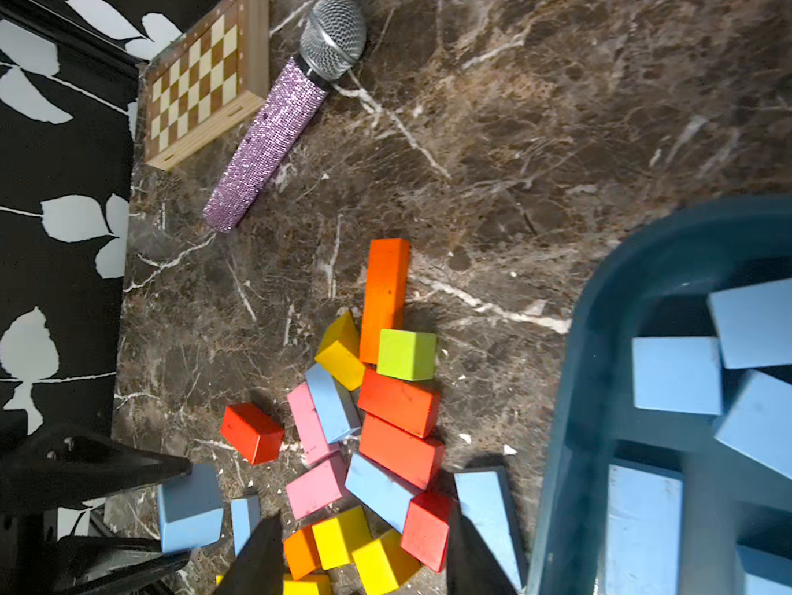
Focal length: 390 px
Which of these two is the bigger thing: the glittery purple bar seen at x=296, y=97, the red cube seen at x=250, y=430?
Answer: The glittery purple bar
How far back from the lens is the orange block seen at x=411, y=456? Round it.
Answer: Around 10 inches
Of the two, the blue block seen at x=770, y=319 and the red cube seen at x=250, y=430, which one is farther back?
Answer: The red cube
